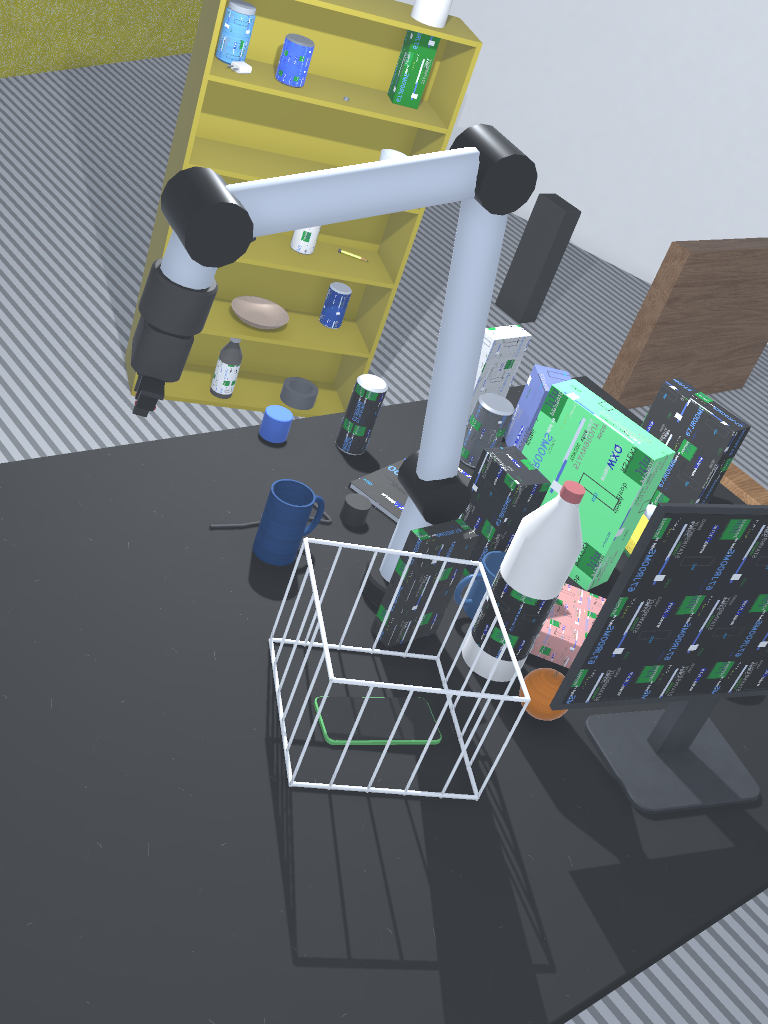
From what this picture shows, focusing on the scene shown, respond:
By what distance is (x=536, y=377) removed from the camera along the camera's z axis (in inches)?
86.83

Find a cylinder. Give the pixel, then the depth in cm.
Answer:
[276,424], 202.9 cm

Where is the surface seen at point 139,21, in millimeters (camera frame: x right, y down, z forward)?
(-1104, -2215, 5603)

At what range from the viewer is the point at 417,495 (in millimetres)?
1687

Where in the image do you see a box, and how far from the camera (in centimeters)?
(501,499), 182.8 centimeters

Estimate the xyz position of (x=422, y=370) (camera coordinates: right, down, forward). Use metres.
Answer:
(0.128, -0.471, 4.127)

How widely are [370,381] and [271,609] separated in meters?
0.495

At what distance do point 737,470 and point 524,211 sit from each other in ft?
7.718

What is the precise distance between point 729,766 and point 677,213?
398.3cm

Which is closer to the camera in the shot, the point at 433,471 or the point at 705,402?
the point at 433,471

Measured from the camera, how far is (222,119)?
323.7cm

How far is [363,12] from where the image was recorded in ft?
9.710

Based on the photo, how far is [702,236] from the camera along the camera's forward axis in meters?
5.269

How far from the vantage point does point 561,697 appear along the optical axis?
1514 millimetres

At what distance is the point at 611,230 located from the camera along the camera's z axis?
17.882 feet

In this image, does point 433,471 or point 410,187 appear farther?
point 433,471

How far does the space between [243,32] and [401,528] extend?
5.866 ft

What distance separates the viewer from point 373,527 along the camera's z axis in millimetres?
1945

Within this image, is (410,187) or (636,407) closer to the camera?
(410,187)
